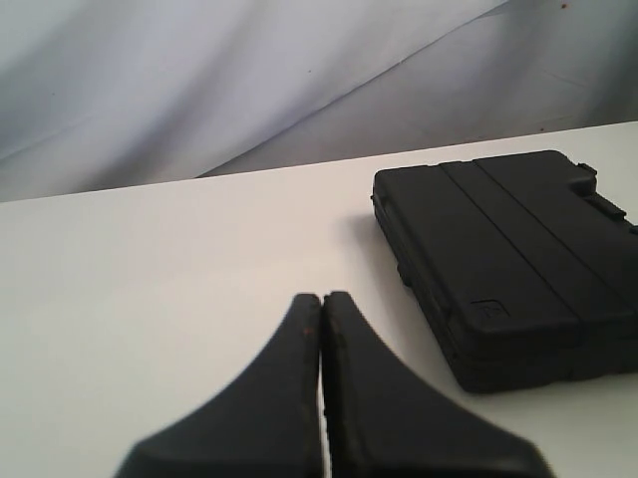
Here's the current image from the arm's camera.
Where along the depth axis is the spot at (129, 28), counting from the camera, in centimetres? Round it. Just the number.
83

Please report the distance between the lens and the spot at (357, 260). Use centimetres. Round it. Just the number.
49

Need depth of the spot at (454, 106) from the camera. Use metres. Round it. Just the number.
1.02

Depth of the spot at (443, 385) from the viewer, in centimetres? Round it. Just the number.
35

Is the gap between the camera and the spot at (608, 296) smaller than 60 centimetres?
Yep

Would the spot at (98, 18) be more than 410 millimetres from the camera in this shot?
Yep

